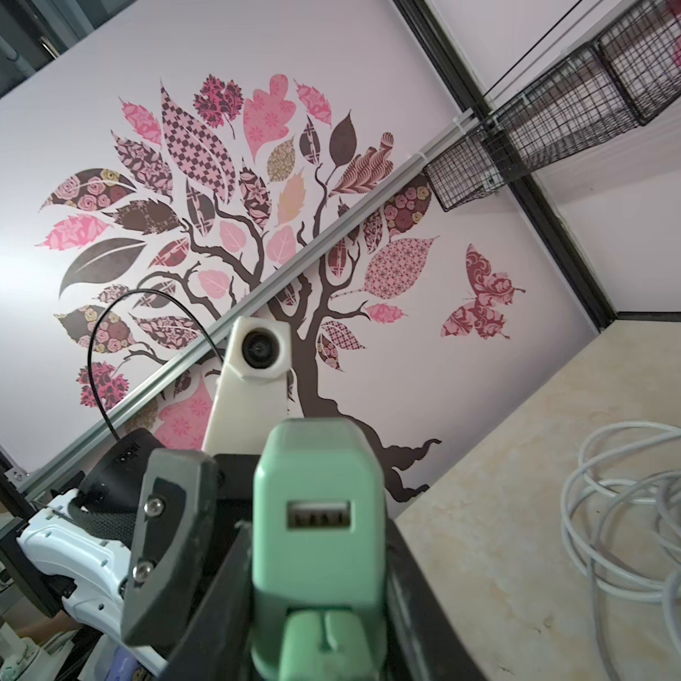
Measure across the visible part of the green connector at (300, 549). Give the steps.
Physical size ~ 2.5 cm
Endpoints: (253, 549), (384, 549)
Size in the image = 384 - 253 = 131 px
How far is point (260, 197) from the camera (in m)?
0.691
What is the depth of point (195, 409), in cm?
68.9
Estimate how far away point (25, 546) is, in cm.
37.1
